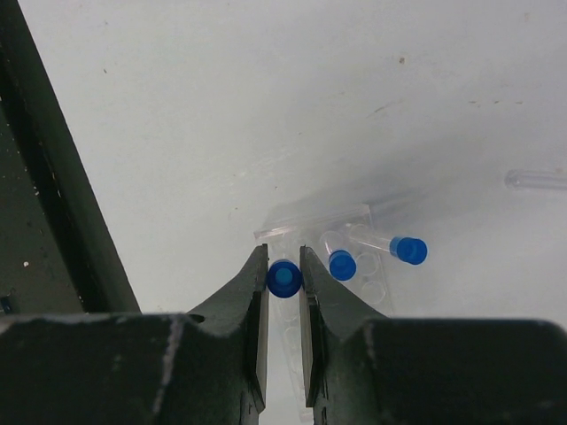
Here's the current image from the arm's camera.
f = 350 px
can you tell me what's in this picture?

a black gripper is holding a blue-capped item over a clear rack, with two more blue-capped tubes in the rack and a clear tube lying off to the right.

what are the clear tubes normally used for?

holding small samples

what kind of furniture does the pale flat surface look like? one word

table

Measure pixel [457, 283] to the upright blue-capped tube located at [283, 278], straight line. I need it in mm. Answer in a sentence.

The direct distance between pixel [457, 283] and the upright blue-capped tube located at [283, 278] works out to 175 millimeters.

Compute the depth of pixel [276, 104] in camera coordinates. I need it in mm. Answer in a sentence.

The camera depth at pixel [276, 104] is 249 millimeters.

